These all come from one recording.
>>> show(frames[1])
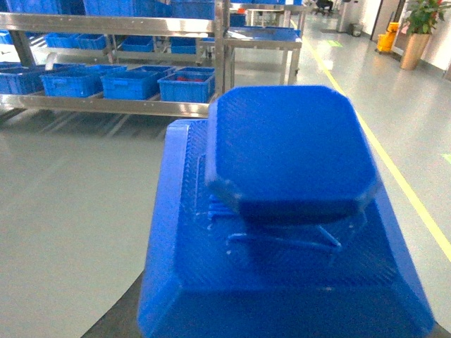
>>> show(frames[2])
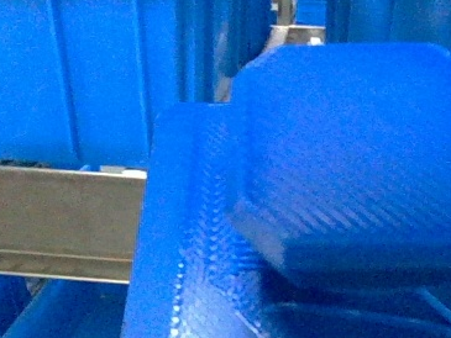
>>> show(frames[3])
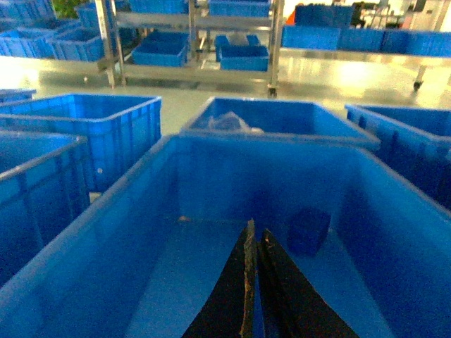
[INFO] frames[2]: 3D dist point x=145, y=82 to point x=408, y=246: 37.1 cm
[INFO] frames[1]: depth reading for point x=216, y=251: 6.4 cm
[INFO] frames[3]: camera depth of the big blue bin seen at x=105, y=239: 24.3 cm
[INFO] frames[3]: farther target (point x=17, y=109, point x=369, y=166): point x=17, y=109
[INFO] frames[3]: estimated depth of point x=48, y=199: 36.7 cm
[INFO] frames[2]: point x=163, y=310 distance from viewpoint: 6.4 cm
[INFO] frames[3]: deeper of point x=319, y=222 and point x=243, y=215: point x=243, y=215
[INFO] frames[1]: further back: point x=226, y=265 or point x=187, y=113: point x=187, y=113
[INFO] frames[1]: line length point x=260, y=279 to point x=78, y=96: 239.2 cm
